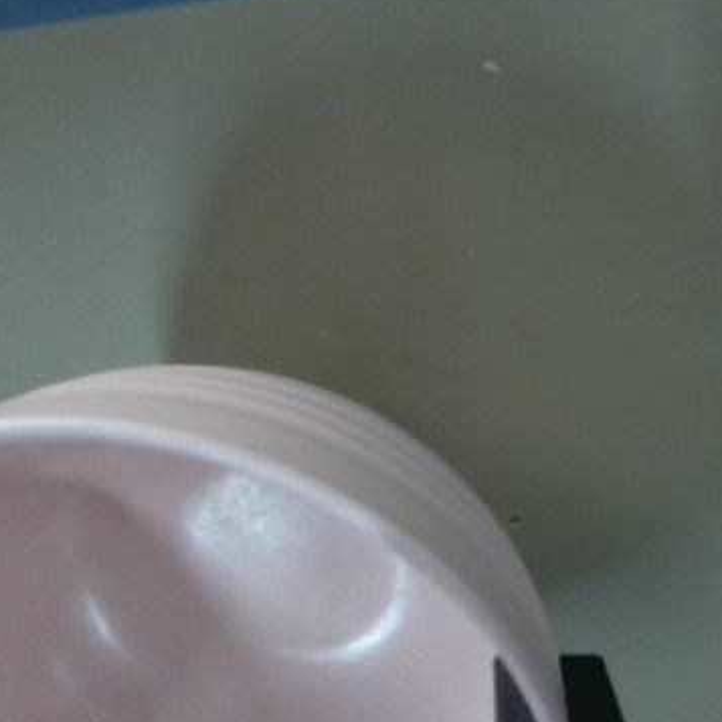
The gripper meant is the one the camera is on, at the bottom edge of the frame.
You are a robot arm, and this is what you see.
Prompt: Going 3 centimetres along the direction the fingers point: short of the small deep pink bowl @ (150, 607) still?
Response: No

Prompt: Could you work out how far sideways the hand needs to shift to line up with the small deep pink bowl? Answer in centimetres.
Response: left by 7.4

